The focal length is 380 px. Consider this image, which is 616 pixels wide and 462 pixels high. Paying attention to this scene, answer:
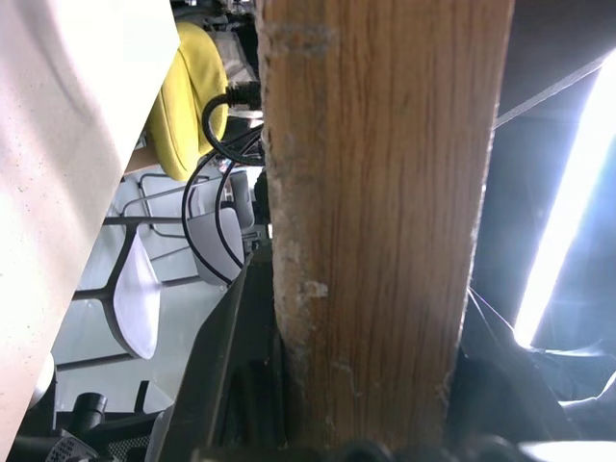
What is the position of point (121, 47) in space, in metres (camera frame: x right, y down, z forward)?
(-0.177, -0.176, 0.356)

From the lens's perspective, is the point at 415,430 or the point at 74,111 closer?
the point at 415,430

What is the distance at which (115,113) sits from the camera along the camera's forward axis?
1.079 feet

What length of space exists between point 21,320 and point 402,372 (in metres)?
0.207

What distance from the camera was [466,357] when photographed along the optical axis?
61 mm

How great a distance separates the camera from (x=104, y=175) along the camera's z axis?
29.9 centimetres

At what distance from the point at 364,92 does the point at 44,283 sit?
229 mm

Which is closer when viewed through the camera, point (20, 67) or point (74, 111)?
point (20, 67)

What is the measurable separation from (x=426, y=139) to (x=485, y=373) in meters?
0.038

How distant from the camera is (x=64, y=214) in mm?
238

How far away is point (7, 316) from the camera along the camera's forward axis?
18.0 cm

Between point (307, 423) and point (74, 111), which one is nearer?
point (307, 423)

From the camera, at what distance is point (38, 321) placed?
0.665 feet

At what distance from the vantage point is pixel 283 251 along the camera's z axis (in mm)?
56

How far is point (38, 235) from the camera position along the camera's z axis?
0.688 feet

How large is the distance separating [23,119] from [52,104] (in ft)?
0.111

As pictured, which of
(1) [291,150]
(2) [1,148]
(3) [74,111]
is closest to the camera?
(1) [291,150]

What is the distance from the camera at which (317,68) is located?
49mm

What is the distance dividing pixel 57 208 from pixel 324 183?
9.35 inches

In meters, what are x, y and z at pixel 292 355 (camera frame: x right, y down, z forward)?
(-0.003, 0.020, 0.061)

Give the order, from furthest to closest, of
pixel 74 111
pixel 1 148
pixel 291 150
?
pixel 74 111 > pixel 1 148 > pixel 291 150

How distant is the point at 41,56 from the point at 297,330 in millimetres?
267

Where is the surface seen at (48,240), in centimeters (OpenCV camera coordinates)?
(-15.1, 0.5, 21.9)
